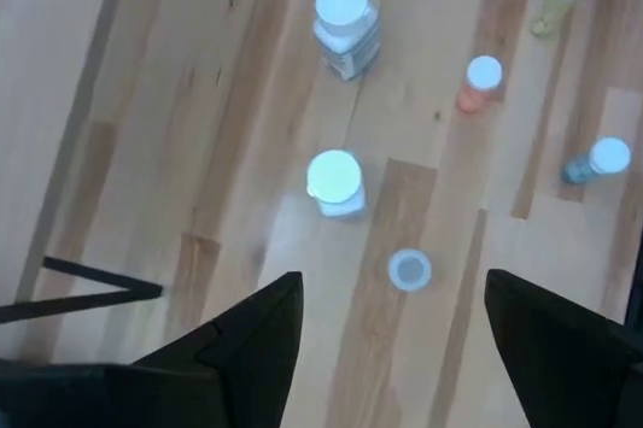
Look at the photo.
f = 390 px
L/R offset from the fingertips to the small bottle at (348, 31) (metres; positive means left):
0.019
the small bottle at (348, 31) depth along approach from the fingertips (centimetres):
23.5
